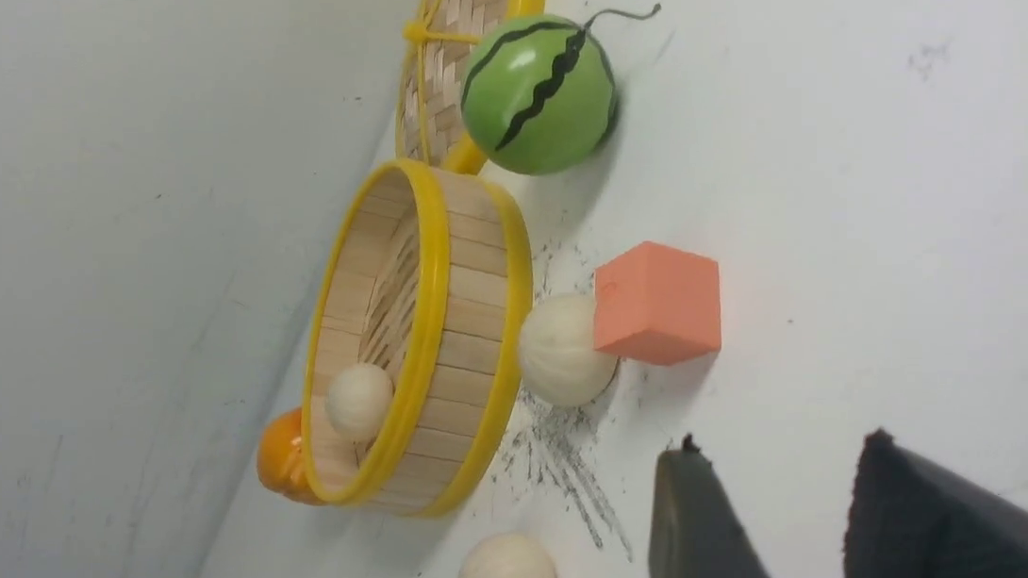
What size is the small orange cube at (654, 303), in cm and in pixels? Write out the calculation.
Actual span ≈ 4.7 cm
Opposite edges: (596, 303), (720, 303)
Apparent span = 720 − 596 = 124 px
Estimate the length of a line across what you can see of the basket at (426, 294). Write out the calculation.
Actual span ≈ 20.6 cm
Opposite edges: (391, 512), (444, 171)
Apparent span = √((444 − 391)² + (512 − 171)²) = 345 px
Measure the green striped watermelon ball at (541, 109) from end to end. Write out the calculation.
Actual span ≈ 7.4 cm
Opposite edges: (515, 19), (559, 170)
Apparent span = √((559 − 515)² + (170 − 19)²) = 157 px
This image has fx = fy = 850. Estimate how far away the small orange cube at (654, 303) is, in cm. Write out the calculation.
Distance from the camera = focal length × actual span / apparent span = 850 × 4.7 / 124 = 32.2 cm
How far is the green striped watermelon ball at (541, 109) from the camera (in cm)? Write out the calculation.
Distance from the camera = focal length × actual span / apparent span = 850 × 7.4 / 157 = 40.1 cm
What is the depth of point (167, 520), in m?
1.070
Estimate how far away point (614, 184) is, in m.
0.417
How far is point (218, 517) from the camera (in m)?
1.084
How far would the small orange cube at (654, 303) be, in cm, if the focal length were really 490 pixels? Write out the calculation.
Distance from the camera = focal length × actual span / apparent span = 490 × 4.7 / 124 = 18.6 cm
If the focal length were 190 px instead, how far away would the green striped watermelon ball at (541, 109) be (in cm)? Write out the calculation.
Distance from the camera = focal length × actual span / apparent span = 190 × 7.4 / 157 = 9.0 cm
